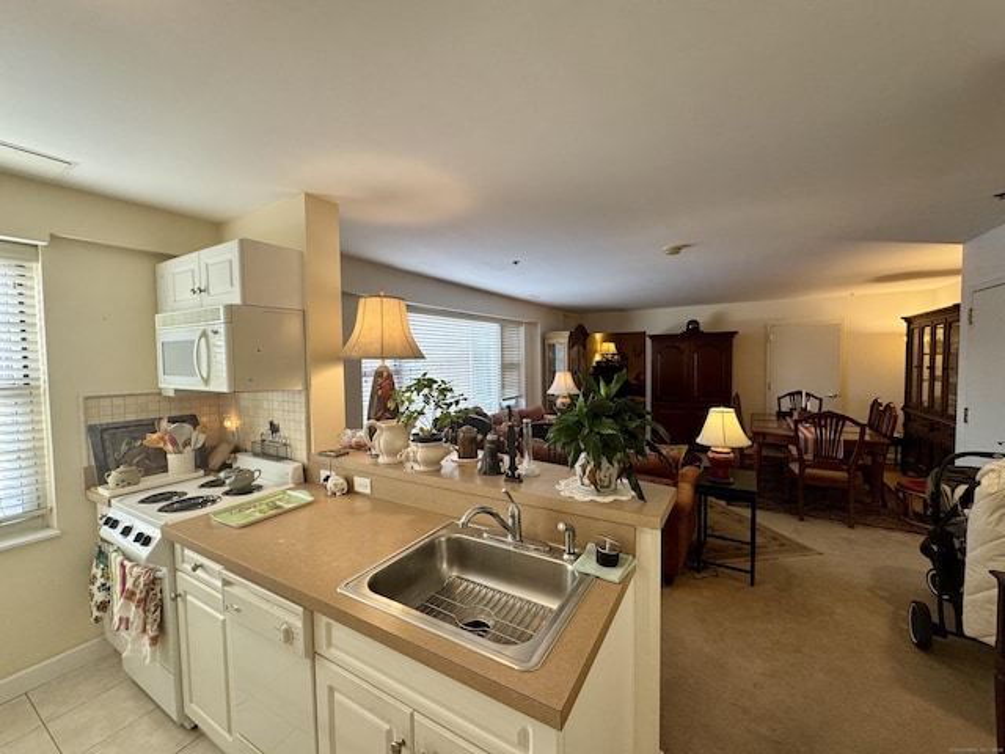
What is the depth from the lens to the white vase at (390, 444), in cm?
200.0
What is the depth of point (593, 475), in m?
1.47
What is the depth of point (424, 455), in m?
1.87
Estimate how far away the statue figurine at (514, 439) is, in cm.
170.0
